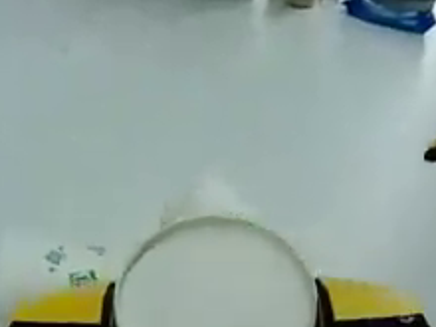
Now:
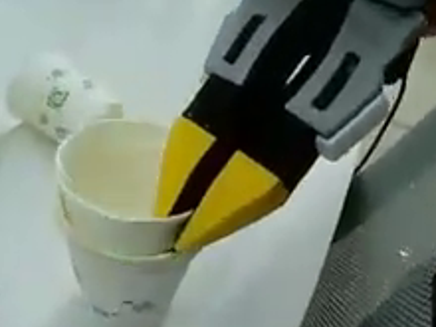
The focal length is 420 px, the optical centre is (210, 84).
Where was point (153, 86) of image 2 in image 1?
[310, 182]
